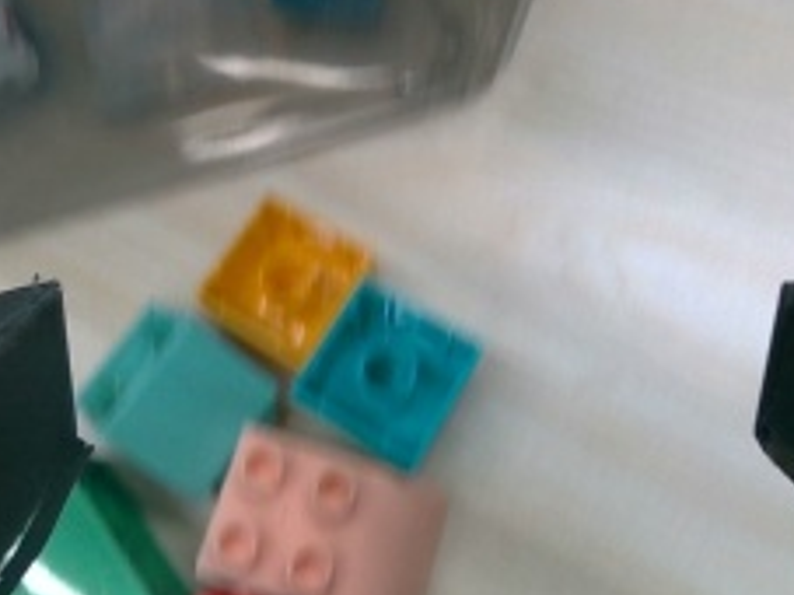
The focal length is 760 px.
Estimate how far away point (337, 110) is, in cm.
21.8
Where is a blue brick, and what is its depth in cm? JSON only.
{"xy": [383, 379], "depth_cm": 17.2}
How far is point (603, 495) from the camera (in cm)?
17.6
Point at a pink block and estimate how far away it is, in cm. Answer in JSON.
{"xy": [327, 526], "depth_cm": 15.8}
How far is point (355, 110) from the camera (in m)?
0.218
